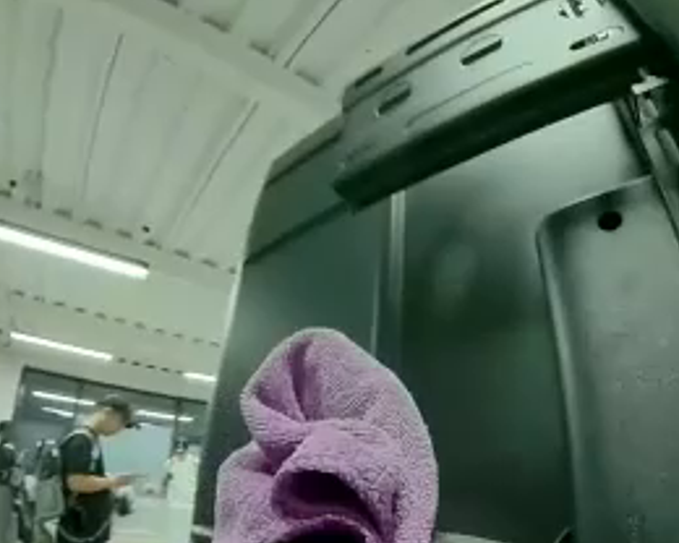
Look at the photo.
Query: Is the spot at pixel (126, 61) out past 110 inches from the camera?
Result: no
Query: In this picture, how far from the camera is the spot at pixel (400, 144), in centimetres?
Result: 23 centimetres
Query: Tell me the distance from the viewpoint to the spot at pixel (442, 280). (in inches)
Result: 11 inches
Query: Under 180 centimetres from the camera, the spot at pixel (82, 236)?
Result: no
